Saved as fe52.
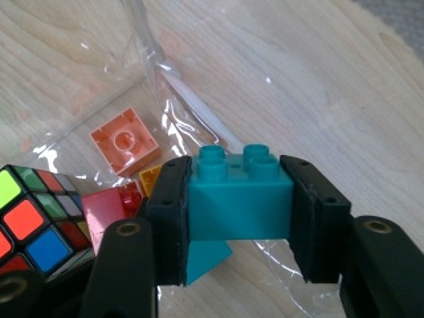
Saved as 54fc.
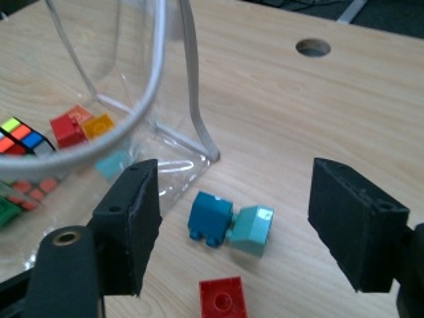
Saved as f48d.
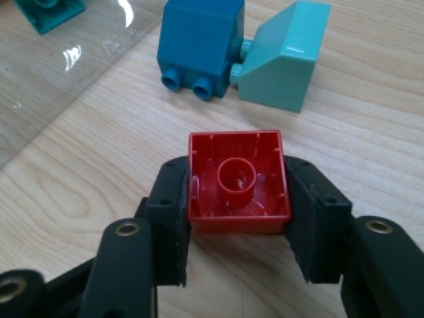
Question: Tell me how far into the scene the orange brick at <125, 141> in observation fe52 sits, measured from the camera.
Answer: From the lens, the orange brick at <125, 141> in observation fe52 is about 17.2 centimeters away.

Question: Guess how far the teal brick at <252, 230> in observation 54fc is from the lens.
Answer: The teal brick at <252, 230> in observation 54fc is at a depth of 22.5 centimeters.

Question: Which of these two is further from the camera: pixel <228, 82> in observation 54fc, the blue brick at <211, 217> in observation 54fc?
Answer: When pixel <228, 82> in observation 54fc and the blue brick at <211, 217> in observation 54fc are compared by camera distance, the farther is pixel <228, 82> in observation 54fc.

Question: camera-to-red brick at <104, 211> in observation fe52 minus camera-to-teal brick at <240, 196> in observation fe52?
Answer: The camera's distance to the red brick at <104, 211> in observation fe52 is greater than its distance to the teal brick at <240, 196> in observation fe52 by 4.5 centimeters.

